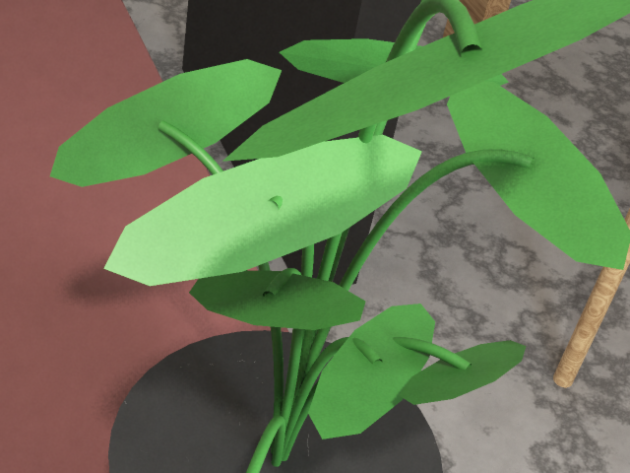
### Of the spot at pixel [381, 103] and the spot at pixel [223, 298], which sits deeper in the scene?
spot at pixel [223, 298]

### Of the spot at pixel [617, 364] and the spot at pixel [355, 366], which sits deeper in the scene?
spot at pixel [617, 364]

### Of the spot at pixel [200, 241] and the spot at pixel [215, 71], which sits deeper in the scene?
spot at pixel [215, 71]

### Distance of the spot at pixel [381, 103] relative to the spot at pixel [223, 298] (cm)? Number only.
15.2

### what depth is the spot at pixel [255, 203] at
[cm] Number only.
29.9

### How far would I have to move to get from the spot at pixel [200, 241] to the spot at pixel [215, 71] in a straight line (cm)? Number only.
10.8

